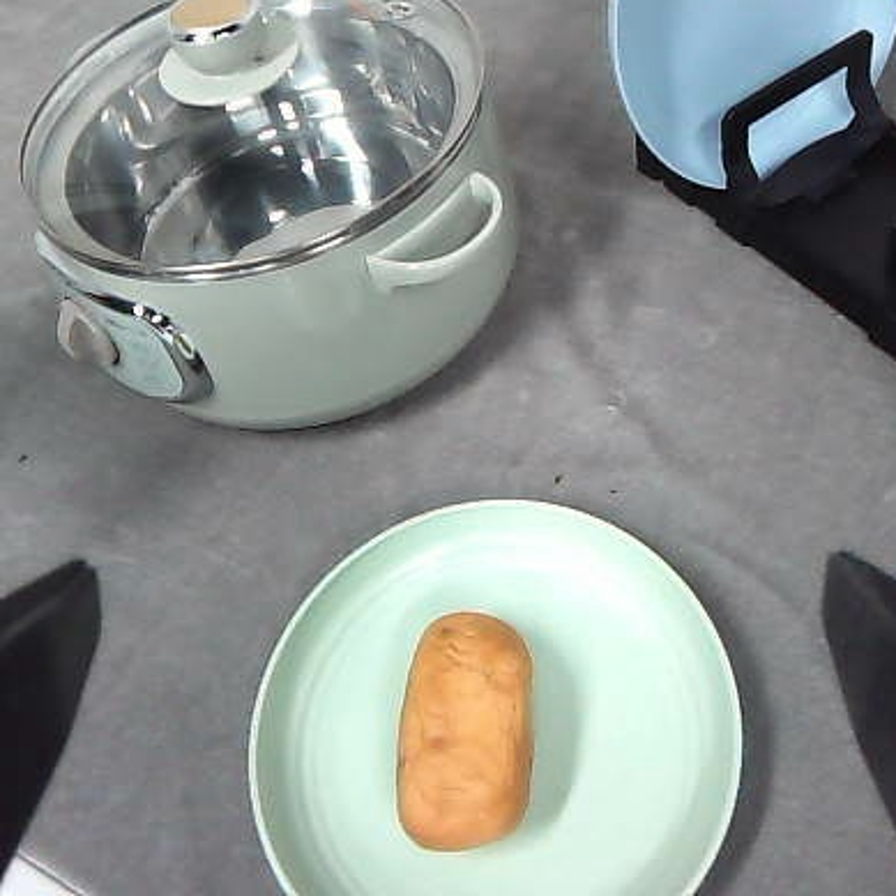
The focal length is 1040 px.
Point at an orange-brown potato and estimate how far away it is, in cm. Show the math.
Pixel: (466, 747)
Edge pixels: (465, 613), (465, 848)
Span in the image = 848 - 613 = 235 px
Real span ≈ 8.7 cm
Distance = focal length · real span / span in the image = 1040 · 8.7 / 235 = 38.5 cm
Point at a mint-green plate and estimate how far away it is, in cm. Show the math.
Pixel: (639, 745)
Edge pixels: (259, 697), (735, 697)
Span in the image = 735 - 259 = 476 px
Real span ≈ 19.9 cm
Distance = focal length · real span / span in the image = 1040 · 19.9 / 476 = 43.5 cm
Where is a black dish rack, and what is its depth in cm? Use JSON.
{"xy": [890, 245], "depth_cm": 50.0}
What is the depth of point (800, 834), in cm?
40.0
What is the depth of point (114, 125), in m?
0.565
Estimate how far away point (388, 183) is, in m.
0.621
